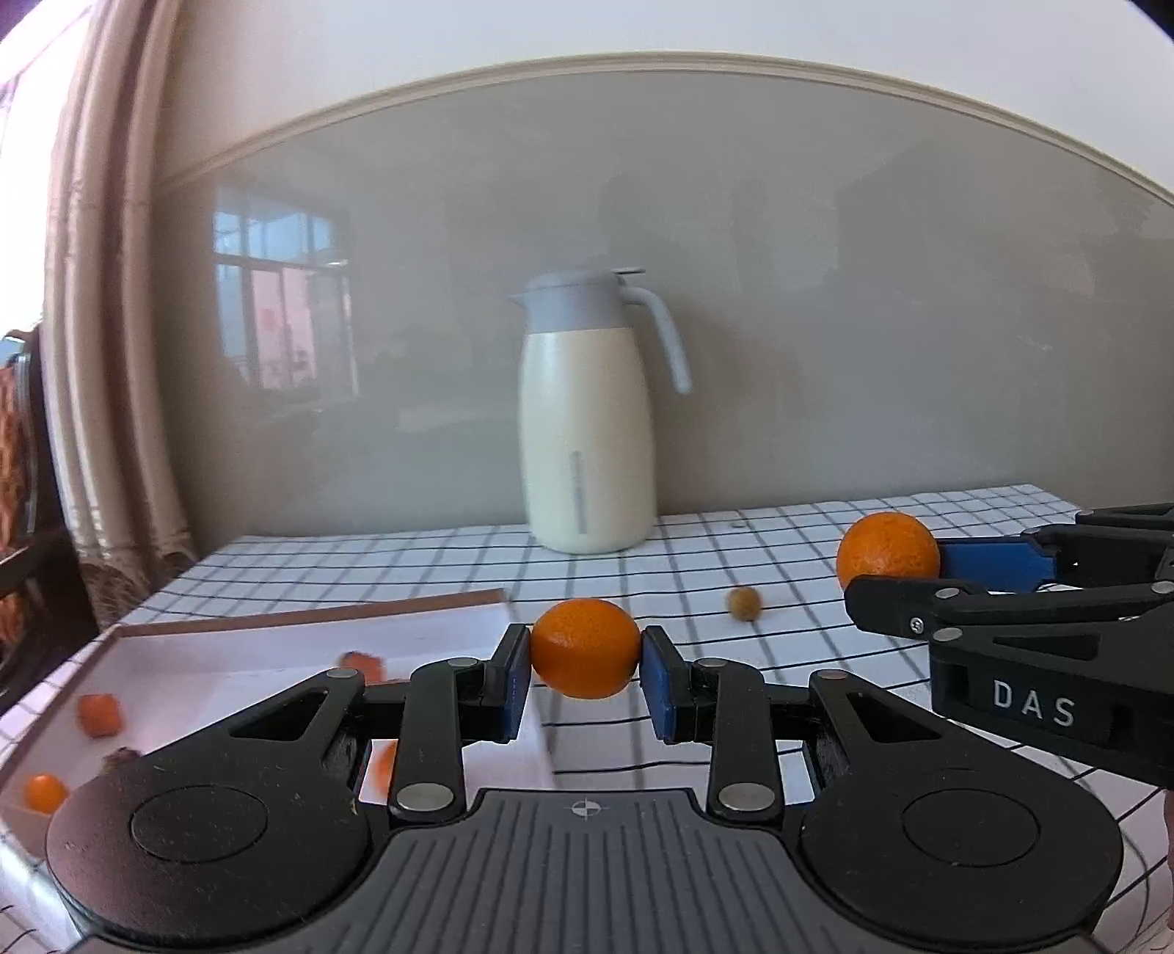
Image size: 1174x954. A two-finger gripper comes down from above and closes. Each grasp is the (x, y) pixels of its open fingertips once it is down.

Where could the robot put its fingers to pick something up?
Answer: [[703, 616], [783, 608]]

